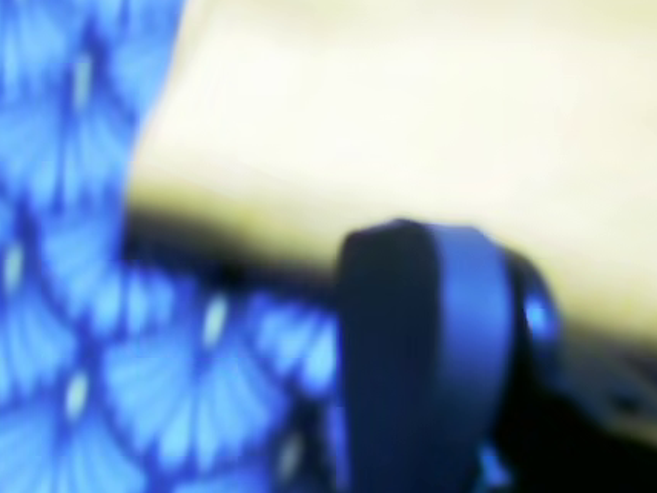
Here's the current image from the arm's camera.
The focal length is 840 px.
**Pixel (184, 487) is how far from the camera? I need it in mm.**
140 millimetres

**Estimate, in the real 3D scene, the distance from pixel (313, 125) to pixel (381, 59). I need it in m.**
0.018 metres

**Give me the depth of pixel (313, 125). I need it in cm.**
15.7 centimetres

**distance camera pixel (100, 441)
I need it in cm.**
14.1 centimetres

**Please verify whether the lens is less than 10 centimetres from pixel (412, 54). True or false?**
false

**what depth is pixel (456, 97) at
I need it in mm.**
161 millimetres

